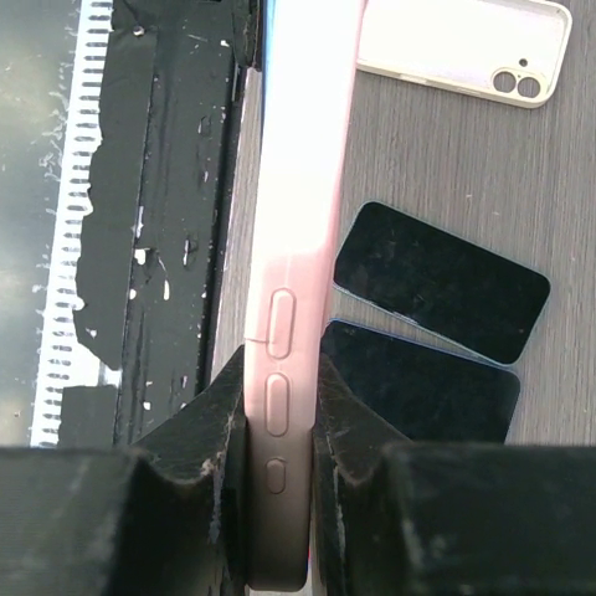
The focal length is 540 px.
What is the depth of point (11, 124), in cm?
43.0
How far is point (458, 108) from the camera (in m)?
0.393
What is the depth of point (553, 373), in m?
0.378
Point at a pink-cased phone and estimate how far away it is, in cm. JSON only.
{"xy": [314, 25], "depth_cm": 7.3}
